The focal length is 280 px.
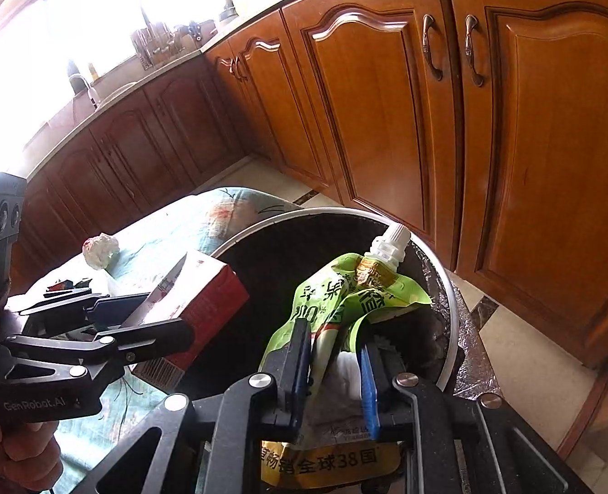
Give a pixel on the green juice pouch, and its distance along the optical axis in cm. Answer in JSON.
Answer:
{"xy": [347, 293], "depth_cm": 12.6}

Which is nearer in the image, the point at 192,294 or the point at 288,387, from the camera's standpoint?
the point at 288,387

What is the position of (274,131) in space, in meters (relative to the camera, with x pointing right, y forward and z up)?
(-0.126, 1.056, 0.463)

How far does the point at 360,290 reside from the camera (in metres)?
0.131

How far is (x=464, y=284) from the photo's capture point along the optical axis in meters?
0.621

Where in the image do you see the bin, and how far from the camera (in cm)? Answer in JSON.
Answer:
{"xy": [449, 320], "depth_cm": 14.1}

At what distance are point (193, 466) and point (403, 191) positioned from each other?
2.189 ft

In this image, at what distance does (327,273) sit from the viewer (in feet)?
0.472

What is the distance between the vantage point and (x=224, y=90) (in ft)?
3.966

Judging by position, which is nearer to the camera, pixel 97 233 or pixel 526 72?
pixel 526 72

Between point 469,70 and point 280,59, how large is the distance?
1.879 ft

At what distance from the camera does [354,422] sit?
89 millimetres

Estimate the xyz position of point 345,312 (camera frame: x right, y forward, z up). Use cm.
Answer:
(1.7, 11.5, -2.8)

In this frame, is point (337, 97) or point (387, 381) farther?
point (337, 97)

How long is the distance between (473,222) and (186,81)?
1.442 metres

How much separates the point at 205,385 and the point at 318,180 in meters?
0.903

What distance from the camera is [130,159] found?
123.6cm

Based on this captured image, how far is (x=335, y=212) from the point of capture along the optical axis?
0.750 ft

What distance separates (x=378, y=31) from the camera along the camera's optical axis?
375mm
